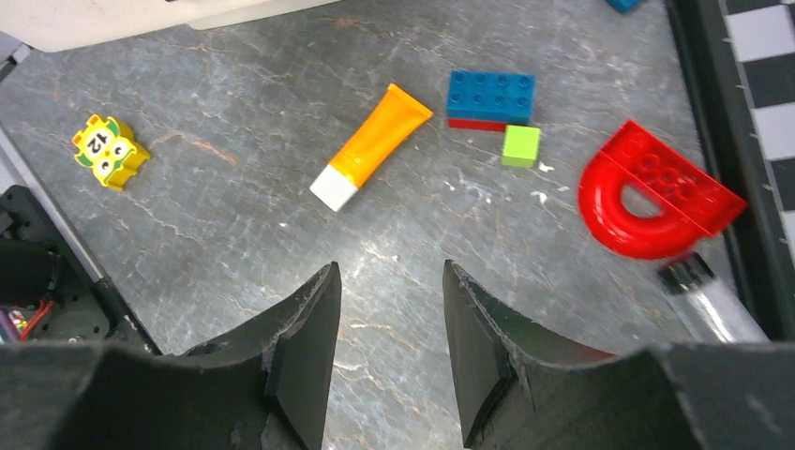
Q: Compared with the blue brick seen at (489,96), is the white cap seen at (332,187) on the right or the left in the picture?
A: left
Q: Assuming the blue brick seen at (489,96) stays put, should the white cap seen at (332,187) be carried down or up in the picture to reach it?
A: up
Q: In camera terms, the target is the blue brick seen at (489,96): what left/right, up/down and forward/back move should the orange tube seen at (398,116) make to get there? [inches]
A: right: 2.7, then up: 0.2, then back: 1.4
Q: Considering only width, is the white cap seen at (332,187) too wide to pass between fingers opened to 0.5 inches?
A: yes
